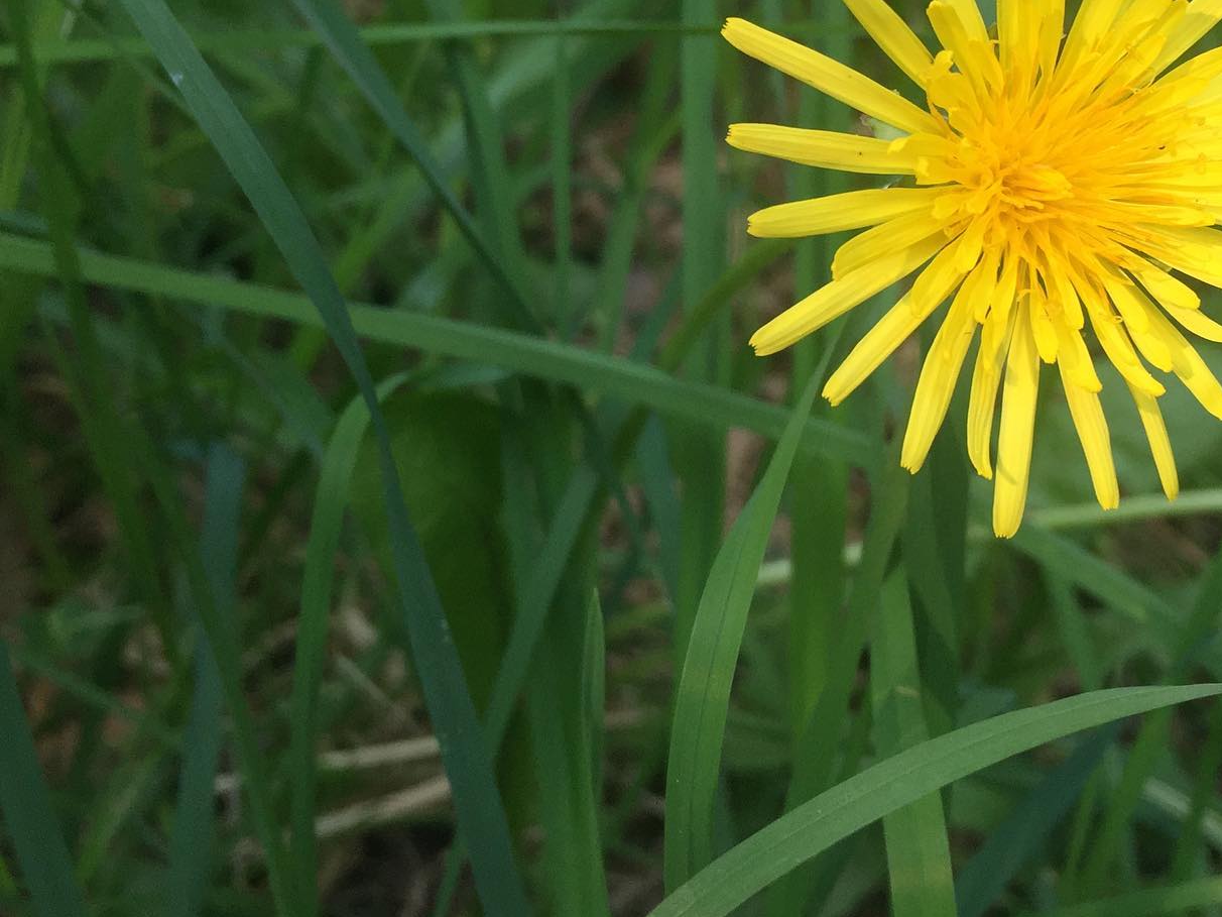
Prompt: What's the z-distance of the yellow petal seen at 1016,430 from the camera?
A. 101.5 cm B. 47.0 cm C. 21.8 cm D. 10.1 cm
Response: D

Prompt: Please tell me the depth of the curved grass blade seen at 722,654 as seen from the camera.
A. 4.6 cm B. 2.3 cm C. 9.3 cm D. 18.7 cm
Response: C

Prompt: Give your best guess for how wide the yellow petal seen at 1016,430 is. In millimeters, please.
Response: 2 mm

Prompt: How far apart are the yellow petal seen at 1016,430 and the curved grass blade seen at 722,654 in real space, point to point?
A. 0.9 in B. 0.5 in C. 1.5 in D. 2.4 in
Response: A

